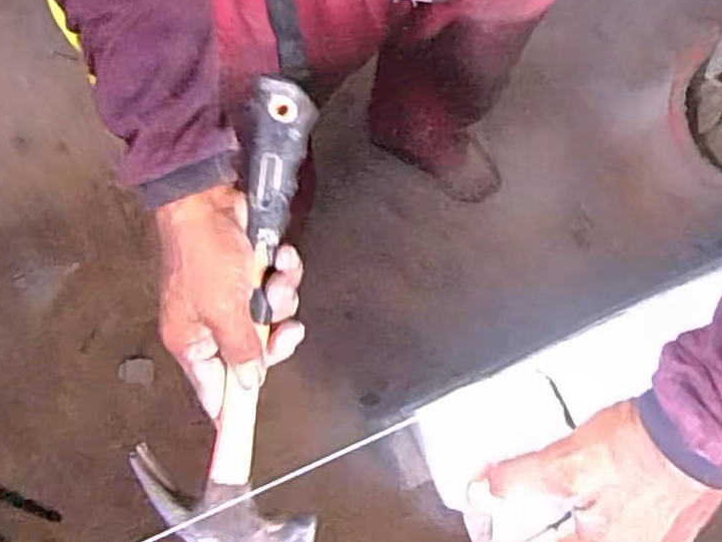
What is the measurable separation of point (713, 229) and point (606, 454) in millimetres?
1051

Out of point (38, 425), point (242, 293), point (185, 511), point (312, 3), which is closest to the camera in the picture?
point (242, 293)

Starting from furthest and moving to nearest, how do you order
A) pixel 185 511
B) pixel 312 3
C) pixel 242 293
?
pixel 312 3, pixel 185 511, pixel 242 293

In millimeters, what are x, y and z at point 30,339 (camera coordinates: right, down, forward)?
(-524, 107, 1131)

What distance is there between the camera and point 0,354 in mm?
1112

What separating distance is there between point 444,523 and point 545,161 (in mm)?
652

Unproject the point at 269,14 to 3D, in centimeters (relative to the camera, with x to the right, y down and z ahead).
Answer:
(-7.0, -19.7, 53.7)

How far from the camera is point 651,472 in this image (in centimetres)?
34.8

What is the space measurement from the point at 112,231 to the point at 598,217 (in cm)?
85.4

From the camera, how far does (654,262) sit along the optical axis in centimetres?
125.9

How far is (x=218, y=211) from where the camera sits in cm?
41.1

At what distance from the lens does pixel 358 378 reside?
115.6 cm

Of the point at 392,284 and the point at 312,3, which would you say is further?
the point at 392,284

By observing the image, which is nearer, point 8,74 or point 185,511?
point 185,511

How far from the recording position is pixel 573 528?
37.4cm

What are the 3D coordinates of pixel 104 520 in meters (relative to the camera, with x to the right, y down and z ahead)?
(-0.420, 0.405, 1.192)

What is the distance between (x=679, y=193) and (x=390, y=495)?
73.2cm

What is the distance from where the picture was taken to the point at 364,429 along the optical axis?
1.127m

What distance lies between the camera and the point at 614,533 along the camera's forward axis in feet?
1.159

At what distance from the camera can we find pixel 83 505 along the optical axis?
1.180 metres

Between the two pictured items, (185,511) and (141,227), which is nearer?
(185,511)

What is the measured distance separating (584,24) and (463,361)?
0.688 m

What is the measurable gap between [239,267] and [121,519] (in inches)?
37.56
